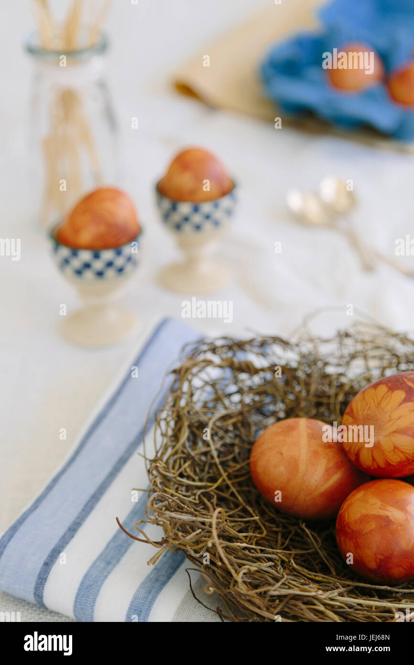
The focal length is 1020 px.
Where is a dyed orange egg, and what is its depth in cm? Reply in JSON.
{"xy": [303, 470], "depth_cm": 41.8}
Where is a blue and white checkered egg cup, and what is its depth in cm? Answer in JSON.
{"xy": [98, 291], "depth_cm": 54.9}
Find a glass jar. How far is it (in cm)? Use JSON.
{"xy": [70, 127], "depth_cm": 63.5}
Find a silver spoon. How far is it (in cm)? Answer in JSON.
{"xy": [321, 218], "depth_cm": 65.7}
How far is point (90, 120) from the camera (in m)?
0.643
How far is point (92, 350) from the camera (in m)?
0.554
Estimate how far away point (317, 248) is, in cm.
63.6
